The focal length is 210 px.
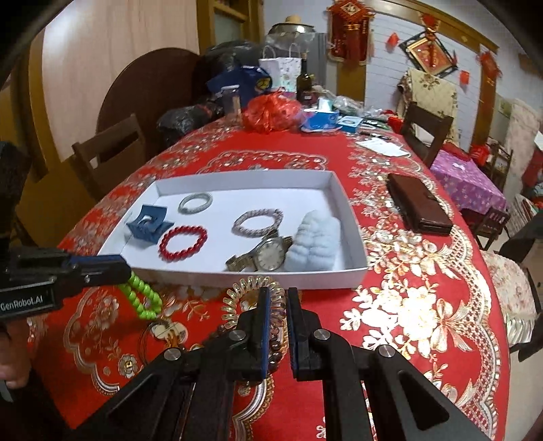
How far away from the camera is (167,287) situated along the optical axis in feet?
0.715

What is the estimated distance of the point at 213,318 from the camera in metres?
0.191

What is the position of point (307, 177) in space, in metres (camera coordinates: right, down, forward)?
(0.058, -0.108, 0.340)

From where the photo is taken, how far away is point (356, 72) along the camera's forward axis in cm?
177.6

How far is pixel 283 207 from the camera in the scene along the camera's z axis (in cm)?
31.3

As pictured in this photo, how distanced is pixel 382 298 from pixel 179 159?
0.579 metres

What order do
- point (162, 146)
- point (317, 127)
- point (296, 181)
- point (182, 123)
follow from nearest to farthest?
point (296, 181) < point (317, 127) < point (182, 123) < point (162, 146)

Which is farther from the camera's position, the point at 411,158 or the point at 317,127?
the point at 317,127

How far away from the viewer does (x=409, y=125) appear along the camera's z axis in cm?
73.2

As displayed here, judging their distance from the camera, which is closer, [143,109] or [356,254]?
[356,254]

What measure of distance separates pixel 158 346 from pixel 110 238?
18.2 centimetres

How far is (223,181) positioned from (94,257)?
26.4cm

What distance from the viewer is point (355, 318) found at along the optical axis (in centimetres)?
18.3

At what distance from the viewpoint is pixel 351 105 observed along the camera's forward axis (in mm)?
809

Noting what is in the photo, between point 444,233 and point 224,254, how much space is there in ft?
1.107

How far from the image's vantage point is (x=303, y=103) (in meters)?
0.806

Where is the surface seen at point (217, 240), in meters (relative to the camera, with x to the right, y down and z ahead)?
(-0.073, 0.000, 0.267)
